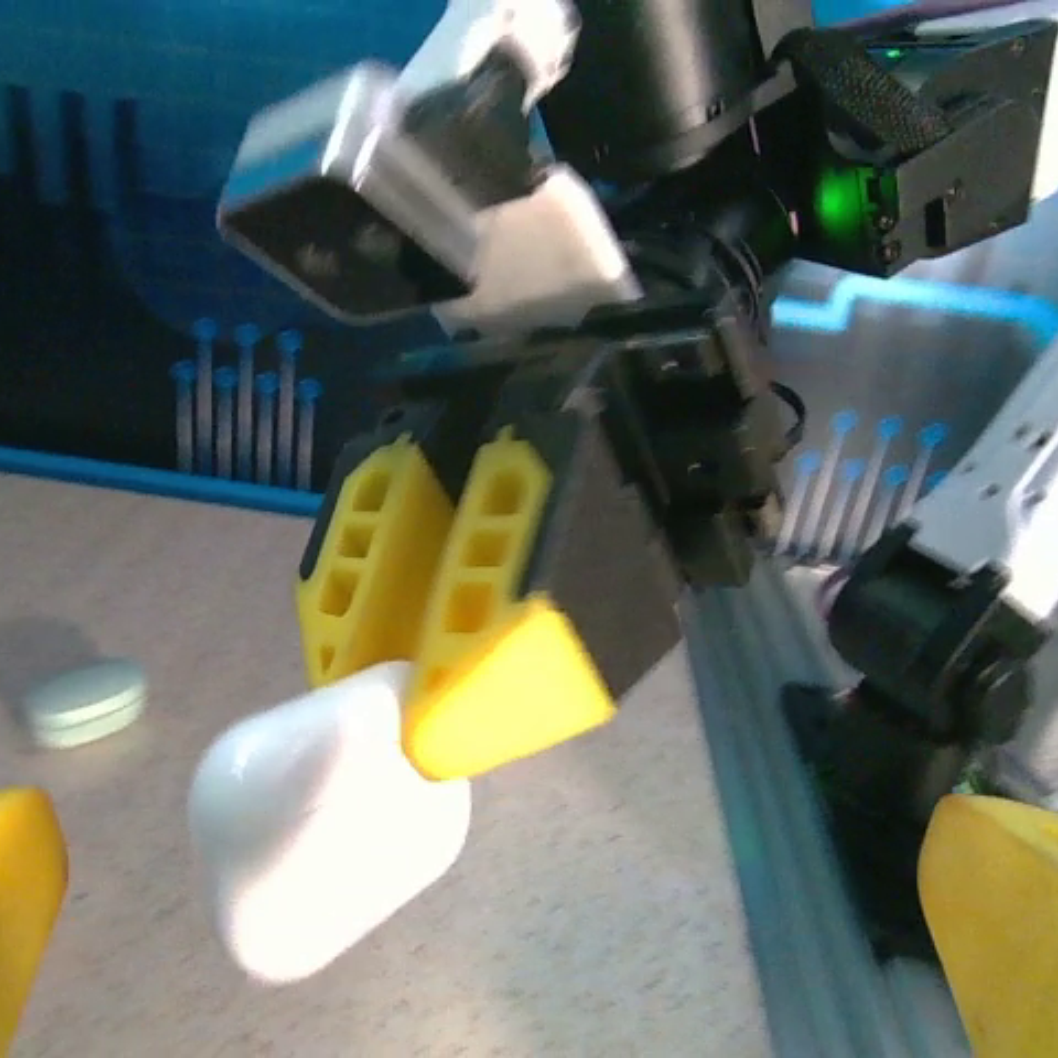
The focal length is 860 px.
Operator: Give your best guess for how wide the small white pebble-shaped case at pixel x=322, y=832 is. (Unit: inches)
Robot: Something like 1.6 in.
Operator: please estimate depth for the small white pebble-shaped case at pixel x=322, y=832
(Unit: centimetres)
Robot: I'd say 13.7 cm.
